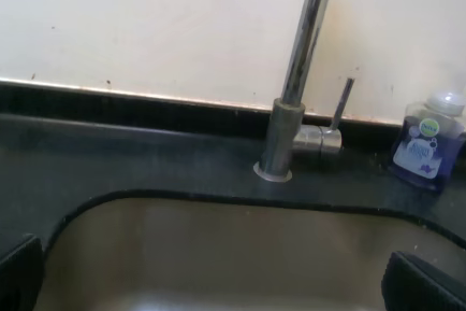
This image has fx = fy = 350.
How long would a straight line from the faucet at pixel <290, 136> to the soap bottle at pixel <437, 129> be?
18.8 centimeters
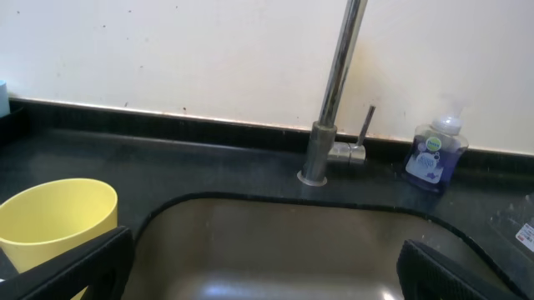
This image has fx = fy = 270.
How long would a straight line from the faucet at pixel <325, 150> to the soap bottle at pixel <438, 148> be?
18.6 centimeters
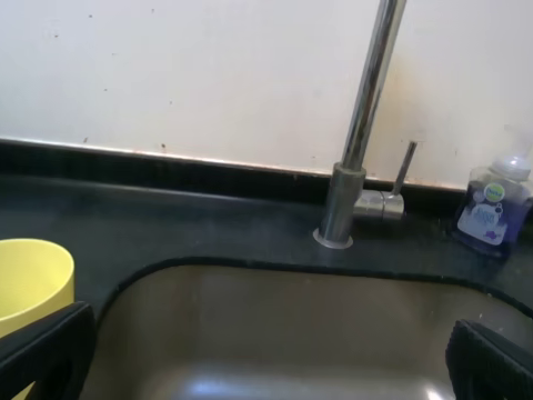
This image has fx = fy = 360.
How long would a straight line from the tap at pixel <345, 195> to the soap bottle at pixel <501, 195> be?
19.3 centimeters
